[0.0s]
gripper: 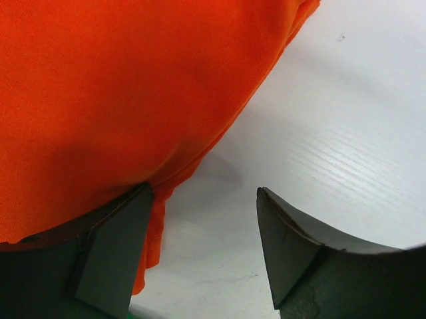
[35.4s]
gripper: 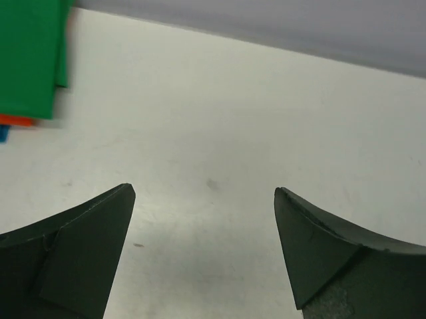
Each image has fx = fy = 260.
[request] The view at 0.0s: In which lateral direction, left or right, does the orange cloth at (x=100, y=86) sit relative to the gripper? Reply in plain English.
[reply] Relative to the end effector, the orange cloth at (x=100, y=86) falls on the left.
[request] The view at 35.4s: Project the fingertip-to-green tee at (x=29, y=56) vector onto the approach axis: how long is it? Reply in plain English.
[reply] The axial distance from the jaws to the green tee at (x=29, y=56) is 238 millimeters.
